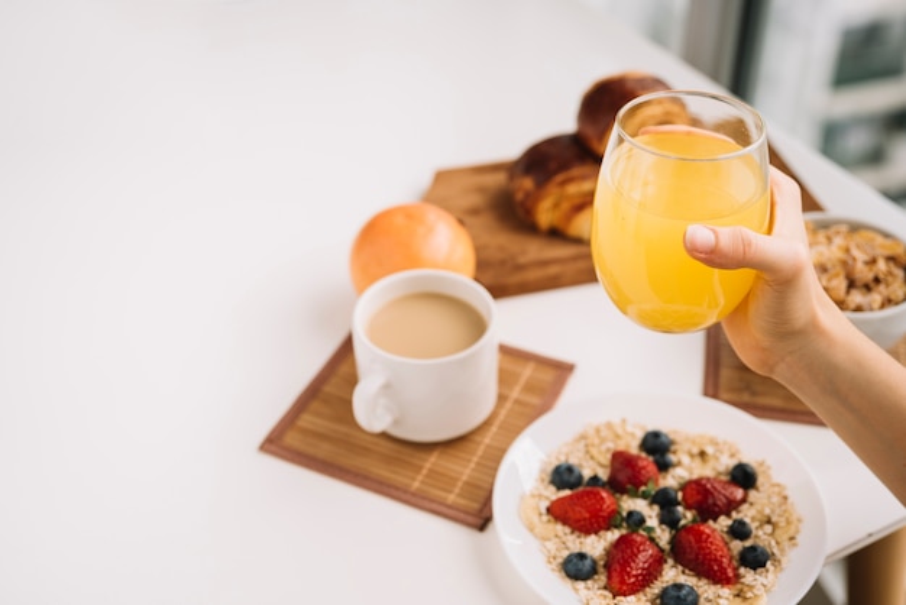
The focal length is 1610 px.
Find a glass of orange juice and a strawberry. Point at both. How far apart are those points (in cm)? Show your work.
Glass of orange juice: at (676, 199), depth ≈ 79.6 cm
Strawberry: at (704, 553), depth ≈ 85.3 cm
Gap in the image plane ≈ 18.6 cm
Depth gap = 85.3 − 79.6 = 5.7 cm
Distance = √(gap in the image plane² + depth gap²) = √(18.6² + 5.7²) = 19.5 cm
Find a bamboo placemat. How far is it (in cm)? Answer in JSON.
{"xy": [414, 462], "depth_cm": 94.4}
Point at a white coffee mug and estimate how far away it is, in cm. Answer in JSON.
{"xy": [424, 378], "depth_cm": 92.1}
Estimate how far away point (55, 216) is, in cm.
117.6
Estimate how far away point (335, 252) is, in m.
1.11
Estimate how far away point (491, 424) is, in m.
0.97
